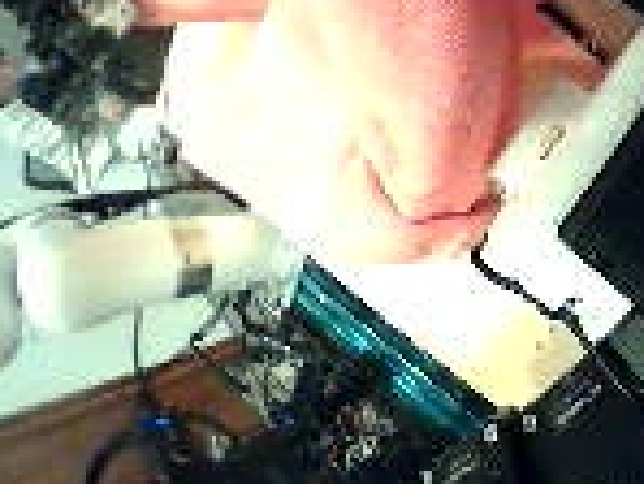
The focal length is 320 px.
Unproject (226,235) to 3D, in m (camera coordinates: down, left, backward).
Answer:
(-0.008, 0.114, -0.391)

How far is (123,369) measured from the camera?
4.513 ft

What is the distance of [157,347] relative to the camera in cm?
155.8

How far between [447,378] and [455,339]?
92mm

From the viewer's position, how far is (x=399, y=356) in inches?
14.18

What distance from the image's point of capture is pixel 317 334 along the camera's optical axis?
45.5 cm

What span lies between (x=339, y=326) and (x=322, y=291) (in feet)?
0.168

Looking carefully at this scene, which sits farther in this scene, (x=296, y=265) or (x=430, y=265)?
(x=296, y=265)

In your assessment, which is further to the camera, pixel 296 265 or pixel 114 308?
pixel 296 265

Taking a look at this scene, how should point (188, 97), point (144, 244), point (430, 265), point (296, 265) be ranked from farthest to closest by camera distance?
point (188, 97), point (296, 265), point (144, 244), point (430, 265)

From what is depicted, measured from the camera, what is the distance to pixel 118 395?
4.165 feet

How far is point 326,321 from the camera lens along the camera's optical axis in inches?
17.20

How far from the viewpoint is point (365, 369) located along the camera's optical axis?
1.236 ft

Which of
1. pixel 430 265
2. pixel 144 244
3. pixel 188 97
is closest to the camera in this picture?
pixel 430 265

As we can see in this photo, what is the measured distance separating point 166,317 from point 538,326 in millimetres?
1879

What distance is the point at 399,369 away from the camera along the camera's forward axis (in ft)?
1.186

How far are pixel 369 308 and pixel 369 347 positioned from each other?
0.051 metres

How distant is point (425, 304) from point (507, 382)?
99 millimetres

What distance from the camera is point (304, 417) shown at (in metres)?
0.305

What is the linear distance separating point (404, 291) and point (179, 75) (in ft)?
1.918

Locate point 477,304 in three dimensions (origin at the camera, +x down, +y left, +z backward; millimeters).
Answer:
(51, -125, -241)

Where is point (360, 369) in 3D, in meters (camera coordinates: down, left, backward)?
(0.155, -0.044, -0.376)
